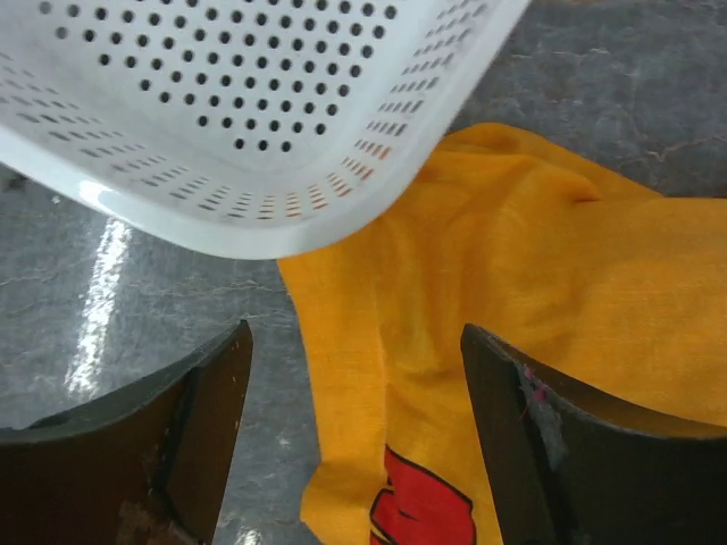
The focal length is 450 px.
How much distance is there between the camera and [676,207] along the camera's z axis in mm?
200

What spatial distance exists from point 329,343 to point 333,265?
4.6 cm

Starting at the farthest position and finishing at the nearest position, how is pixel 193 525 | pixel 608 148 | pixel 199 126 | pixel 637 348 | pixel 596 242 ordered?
1. pixel 608 148
2. pixel 199 126
3. pixel 596 242
4. pixel 637 348
5. pixel 193 525

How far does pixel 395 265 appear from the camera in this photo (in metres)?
0.224

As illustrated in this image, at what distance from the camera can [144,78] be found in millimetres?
222

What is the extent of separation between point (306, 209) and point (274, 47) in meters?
0.106

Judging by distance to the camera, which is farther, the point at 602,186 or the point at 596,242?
the point at 602,186

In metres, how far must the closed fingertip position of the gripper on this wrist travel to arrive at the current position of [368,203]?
0.047

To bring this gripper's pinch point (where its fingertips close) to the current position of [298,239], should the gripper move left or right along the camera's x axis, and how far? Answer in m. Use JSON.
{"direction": "left", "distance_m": 0.021}

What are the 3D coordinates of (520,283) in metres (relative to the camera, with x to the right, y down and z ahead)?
(0.070, 0.004, 0.196)

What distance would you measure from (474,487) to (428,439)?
1.13 inches

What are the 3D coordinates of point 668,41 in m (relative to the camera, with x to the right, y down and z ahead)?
(0.179, -0.136, 0.257)

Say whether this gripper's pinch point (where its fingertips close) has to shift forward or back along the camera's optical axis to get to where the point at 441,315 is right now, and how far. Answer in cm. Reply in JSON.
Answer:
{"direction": "forward", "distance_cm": 6.4}

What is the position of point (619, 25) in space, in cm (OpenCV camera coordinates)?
(14.8, -14.3, 25.3)

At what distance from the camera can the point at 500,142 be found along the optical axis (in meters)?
0.243

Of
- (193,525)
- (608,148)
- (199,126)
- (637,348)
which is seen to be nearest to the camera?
(193,525)

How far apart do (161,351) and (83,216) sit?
0.085 m

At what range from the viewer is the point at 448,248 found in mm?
217

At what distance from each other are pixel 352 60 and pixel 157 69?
10.0 centimetres

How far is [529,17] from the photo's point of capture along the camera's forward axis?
24.7 centimetres

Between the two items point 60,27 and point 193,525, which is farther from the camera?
point 60,27

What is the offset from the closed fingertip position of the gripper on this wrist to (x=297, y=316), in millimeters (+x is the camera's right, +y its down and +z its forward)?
(-36, 4, 112)

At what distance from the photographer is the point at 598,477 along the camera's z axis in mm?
65

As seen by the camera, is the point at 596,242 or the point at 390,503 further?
the point at 390,503

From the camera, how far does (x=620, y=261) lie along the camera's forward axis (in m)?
0.192

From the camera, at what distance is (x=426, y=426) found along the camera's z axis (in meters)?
0.217

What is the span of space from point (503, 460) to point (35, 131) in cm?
18.3
